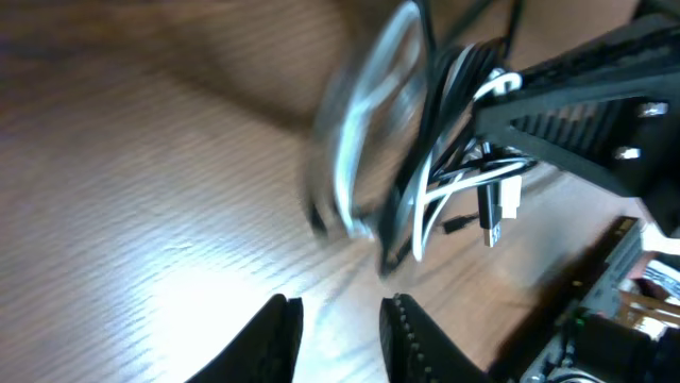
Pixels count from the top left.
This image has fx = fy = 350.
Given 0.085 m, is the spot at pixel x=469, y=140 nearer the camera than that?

No.

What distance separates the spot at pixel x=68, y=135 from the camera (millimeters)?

Around 160 mm.

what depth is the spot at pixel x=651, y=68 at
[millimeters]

Roughly 119 mm from the viewpoint.

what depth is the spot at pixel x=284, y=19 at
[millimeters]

Roughly 208 mm.

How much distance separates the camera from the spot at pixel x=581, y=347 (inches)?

Depth: 13.9 in.

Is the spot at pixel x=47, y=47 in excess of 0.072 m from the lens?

Yes.

